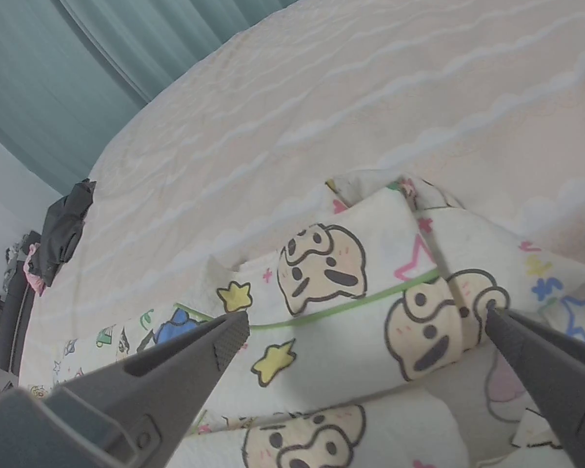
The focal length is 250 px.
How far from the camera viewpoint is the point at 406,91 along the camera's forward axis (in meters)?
0.168

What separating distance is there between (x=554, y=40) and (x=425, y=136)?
171 mm

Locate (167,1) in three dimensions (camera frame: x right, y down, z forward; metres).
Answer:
(-0.745, -1.133, 0.957)

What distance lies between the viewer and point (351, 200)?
107 millimetres

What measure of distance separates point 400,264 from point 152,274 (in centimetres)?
25.0

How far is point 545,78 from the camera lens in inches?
3.77

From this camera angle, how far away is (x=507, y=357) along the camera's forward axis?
60 mm

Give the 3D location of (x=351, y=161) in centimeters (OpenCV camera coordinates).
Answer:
(4.0, -5.0, 16.7)

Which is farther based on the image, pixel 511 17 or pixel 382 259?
pixel 511 17

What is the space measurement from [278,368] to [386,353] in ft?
0.145

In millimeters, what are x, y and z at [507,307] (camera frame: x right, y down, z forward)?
(72, 30, 67)

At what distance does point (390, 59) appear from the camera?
0.660 ft

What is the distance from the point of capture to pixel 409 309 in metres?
0.082

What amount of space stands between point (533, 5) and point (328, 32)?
306mm

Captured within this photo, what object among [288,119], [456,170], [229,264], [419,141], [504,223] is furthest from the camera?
[288,119]

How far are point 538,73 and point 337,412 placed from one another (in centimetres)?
23.8

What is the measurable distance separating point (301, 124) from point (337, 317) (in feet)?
0.605

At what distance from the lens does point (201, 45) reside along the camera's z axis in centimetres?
116.9

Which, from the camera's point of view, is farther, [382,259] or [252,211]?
[252,211]

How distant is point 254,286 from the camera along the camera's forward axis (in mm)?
148

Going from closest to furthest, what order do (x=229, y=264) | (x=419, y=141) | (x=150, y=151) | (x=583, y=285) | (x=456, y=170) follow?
(x=583, y=285) < (x=456, y=170) < (x=419, y=141) < (x=229, y=264) < (x=150, y=151)

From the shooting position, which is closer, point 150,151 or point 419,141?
point 419,141

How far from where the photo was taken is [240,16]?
1.048m
